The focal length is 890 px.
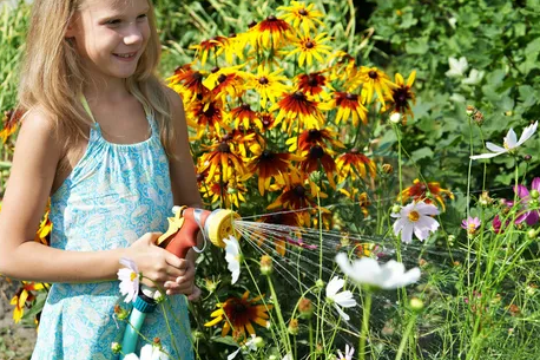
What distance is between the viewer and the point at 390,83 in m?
2.40

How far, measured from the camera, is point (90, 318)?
5.78 feet

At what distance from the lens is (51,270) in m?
1.68

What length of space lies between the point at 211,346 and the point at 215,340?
48 millimetres

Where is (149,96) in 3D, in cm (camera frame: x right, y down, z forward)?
(-25, -18, 186)

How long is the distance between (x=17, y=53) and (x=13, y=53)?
0.12ft

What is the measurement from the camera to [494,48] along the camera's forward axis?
3.01m

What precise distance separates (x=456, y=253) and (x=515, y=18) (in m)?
1.27

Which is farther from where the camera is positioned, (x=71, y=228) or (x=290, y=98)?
(x=290, y=98)

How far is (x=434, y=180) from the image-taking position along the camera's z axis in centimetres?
293

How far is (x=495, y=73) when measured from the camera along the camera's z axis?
2910 millimetres

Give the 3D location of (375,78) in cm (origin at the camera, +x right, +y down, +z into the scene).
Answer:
(28, -27, 237)

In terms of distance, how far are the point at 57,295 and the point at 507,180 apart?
150 cm

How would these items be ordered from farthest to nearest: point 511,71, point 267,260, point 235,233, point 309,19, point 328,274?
point 511,71, point 309,19, point 328,274, point 235,233, point 267,260

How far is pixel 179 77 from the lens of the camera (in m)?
2.23

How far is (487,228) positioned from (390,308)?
40 cm

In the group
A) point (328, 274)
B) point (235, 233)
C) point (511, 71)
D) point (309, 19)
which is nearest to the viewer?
point (235, 233)

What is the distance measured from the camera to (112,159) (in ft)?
5.75

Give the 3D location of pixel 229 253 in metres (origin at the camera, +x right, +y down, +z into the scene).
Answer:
(-0.06, 0.11, 1.36)

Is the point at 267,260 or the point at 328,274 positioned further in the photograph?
the point at 328,274

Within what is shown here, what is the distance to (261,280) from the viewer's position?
7.32 ft

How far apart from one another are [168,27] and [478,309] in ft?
14.1

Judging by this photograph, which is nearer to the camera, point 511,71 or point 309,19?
point 309,19
